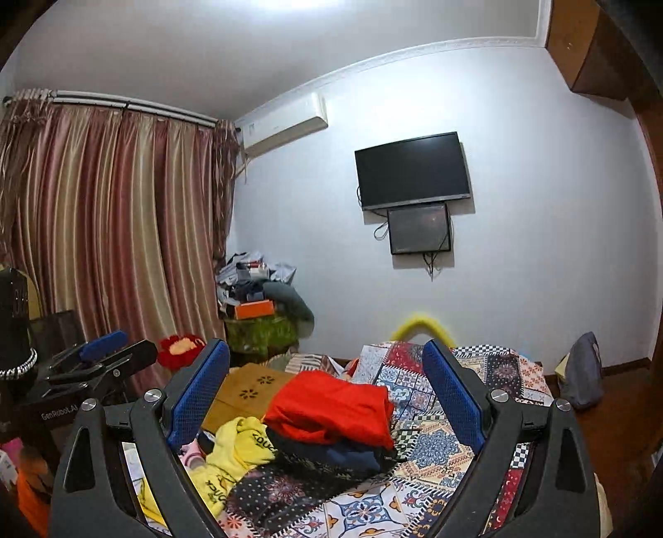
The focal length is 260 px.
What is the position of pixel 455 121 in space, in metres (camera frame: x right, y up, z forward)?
(0.867, 1.011, 1.290)

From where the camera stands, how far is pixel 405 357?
0.882 m

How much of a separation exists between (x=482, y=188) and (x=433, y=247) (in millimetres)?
513

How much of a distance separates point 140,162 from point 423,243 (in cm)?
211.9

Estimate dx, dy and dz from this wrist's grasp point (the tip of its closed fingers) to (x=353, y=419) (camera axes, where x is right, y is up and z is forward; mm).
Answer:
(54, -231, 286)

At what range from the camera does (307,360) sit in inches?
51.42

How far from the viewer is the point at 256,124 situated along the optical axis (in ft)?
6.406

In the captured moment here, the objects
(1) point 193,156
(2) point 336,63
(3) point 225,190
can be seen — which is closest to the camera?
(2) point 336,63

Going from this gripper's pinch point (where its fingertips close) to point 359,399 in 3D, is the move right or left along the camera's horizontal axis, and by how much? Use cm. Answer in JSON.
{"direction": "right", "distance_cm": 7.3}

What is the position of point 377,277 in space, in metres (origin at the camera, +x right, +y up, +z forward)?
(0.369, -0.024, 1.738)

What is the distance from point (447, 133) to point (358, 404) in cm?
157.6

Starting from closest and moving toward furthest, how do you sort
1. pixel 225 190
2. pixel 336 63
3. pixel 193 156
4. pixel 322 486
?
pixel 322 486 → pixel 336 63 → pixel 193 156 → pixel 225 190

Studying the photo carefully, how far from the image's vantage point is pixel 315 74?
1.649m

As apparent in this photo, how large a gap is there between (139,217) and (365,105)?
1.860 metres

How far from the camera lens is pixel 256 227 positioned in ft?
7.367

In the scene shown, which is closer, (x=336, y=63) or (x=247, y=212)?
(x=336, y=63)

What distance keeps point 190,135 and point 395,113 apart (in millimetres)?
1748

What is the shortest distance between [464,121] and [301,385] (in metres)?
1.738

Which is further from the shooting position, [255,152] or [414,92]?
[255,152]

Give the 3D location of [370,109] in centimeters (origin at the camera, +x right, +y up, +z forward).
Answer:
(34.4, 121.2, 157.3)

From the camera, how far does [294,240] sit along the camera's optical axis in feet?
6.723

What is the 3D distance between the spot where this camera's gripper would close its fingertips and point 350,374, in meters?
0.826

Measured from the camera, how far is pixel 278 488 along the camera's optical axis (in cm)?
41.2

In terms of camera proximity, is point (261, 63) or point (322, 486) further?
point (261, 63)

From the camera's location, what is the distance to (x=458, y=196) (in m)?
1.328

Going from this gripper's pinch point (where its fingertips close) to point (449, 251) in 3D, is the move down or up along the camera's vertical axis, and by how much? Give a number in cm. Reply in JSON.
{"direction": "up", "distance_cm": 17.6}

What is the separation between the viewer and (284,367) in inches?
50.72
